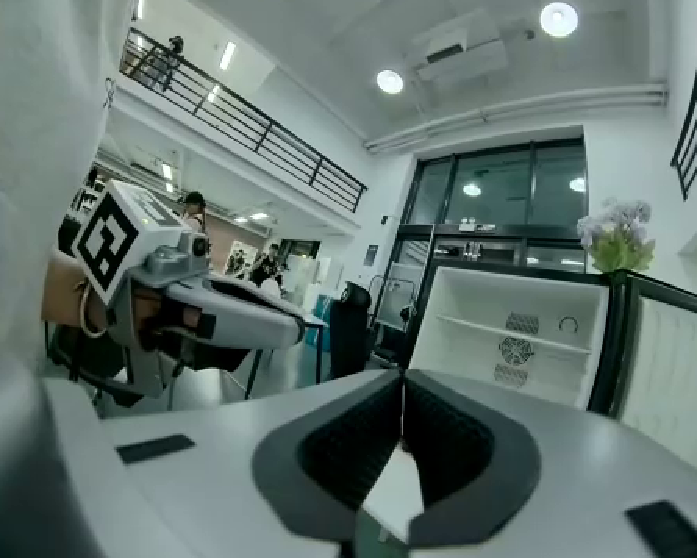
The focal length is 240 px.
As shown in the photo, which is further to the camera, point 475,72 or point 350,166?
point 350,166

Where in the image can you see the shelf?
(508, 329)

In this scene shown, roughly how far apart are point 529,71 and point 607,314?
15.094 feet

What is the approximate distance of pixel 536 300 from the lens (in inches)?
19.76

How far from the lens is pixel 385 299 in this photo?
442.1 centimetres

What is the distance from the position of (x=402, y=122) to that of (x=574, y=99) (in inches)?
139.88

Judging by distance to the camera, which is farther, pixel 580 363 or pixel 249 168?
pixel 249 168

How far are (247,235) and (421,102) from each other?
553.1 centimetres

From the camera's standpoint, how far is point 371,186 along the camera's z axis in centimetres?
524.1

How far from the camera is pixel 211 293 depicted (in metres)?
0.18

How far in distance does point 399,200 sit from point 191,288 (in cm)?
474.1

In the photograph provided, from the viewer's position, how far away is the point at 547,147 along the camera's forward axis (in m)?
2.68

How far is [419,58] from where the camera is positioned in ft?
9.65

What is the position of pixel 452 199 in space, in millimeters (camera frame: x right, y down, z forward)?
(1899, -1490, 3921)

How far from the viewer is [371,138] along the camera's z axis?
5112mm

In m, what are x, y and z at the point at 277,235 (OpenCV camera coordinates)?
(-2.127, -1.262, 6.998)

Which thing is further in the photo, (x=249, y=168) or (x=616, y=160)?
(x=249, y=168)

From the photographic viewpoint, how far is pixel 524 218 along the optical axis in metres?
2.84
